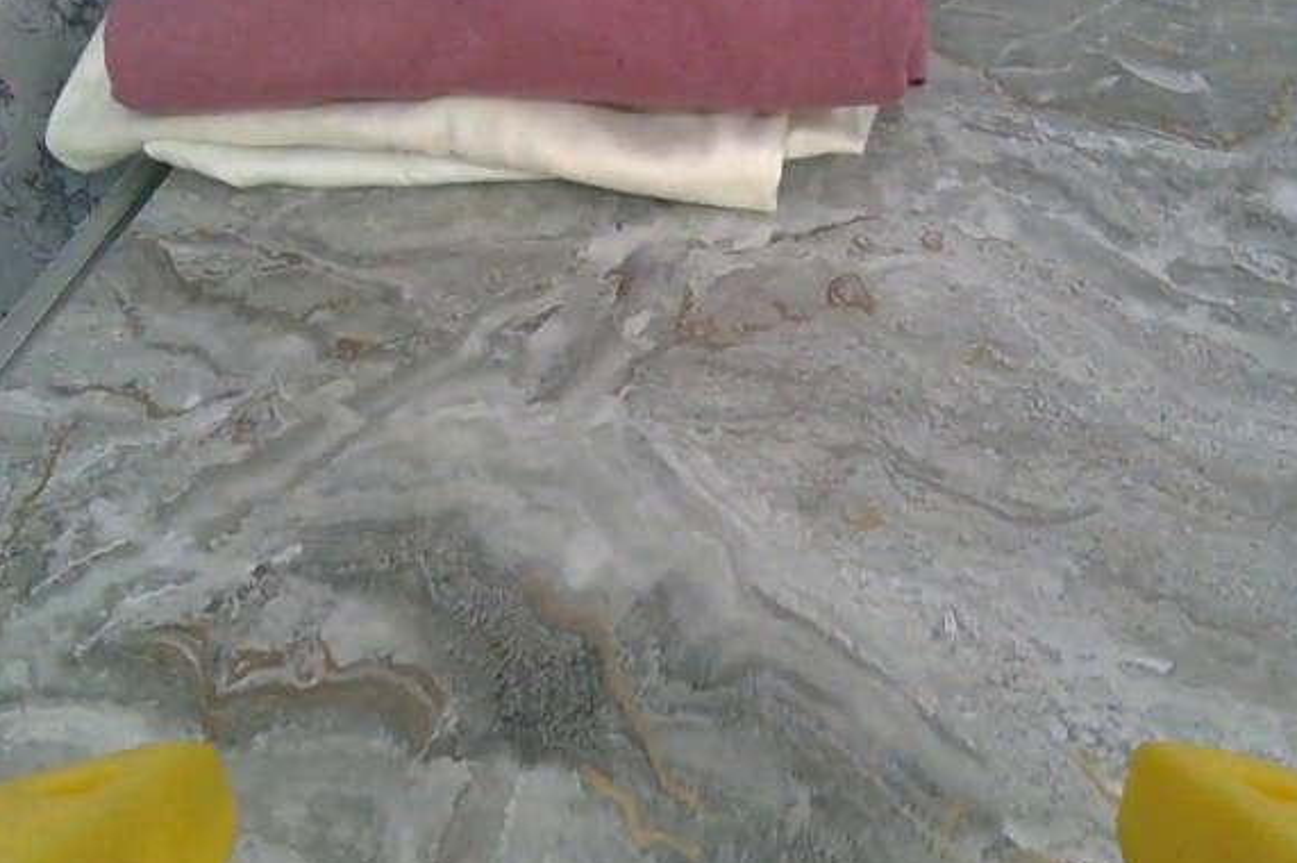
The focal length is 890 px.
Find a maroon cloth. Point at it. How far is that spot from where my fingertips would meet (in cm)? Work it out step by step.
Where the fingertips would meet: at (673, 795), depth ≈ 9.3 cm
Maroon cloth: at (273, 10), depth ≈ 26.5 cm
Ahead = object depth - fingertip depth = 26.5 - 9.3 = 17.2 cm
Right of the fingertips ≈ -11.8 cm
Down from the fingertips ≈ -17.0 cm
Distance = √(ahead² + right² + down²) = √(17.2² + (-11.8)² + (-17.0)²) = 26.9 cm
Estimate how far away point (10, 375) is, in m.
0.26
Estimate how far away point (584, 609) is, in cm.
20.2
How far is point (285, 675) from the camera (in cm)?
19.6
